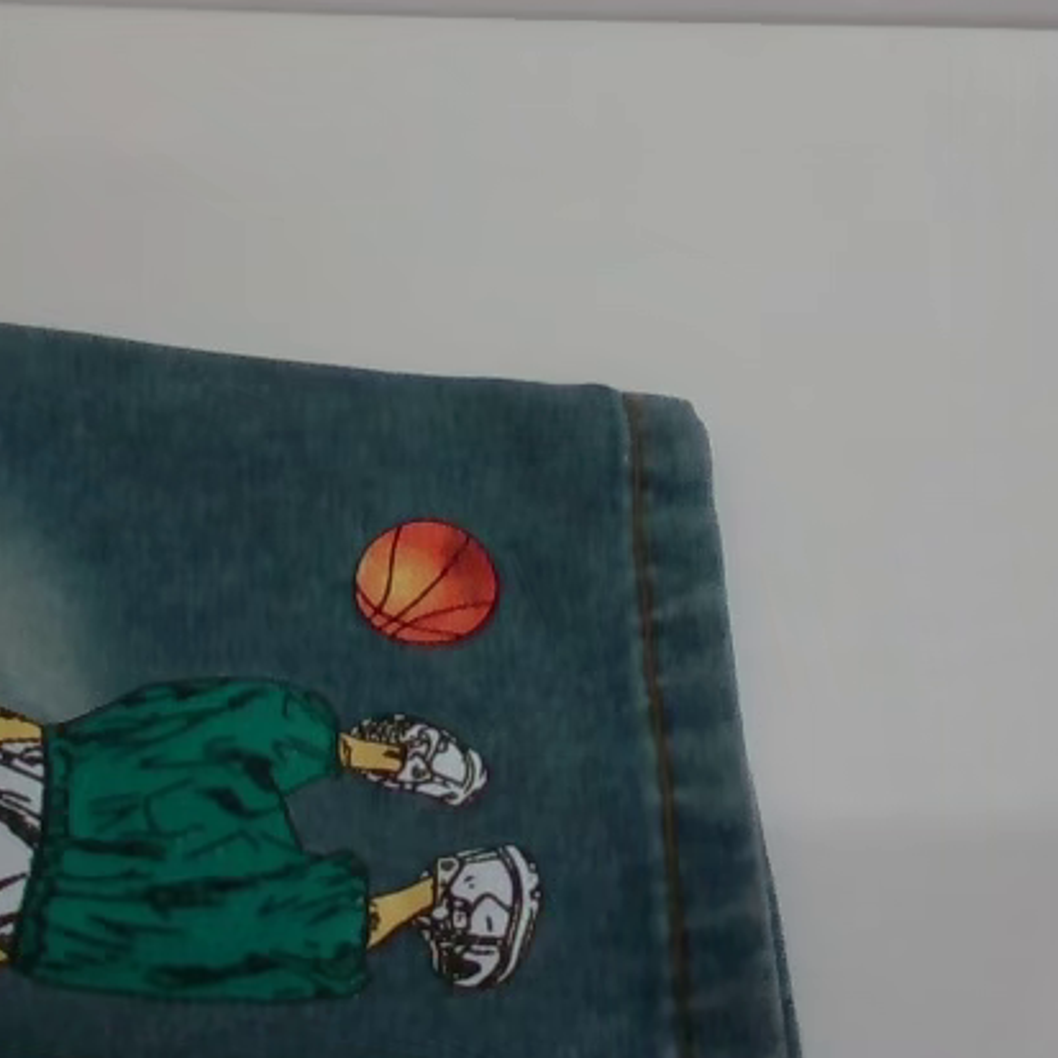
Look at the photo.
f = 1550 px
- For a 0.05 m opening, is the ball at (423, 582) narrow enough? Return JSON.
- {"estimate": true}
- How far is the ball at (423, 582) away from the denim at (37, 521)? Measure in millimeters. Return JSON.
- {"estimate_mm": 74}
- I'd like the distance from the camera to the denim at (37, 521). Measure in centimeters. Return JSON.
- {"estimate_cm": 29.5}
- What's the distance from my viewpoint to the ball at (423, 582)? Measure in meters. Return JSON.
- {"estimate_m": 0.293}
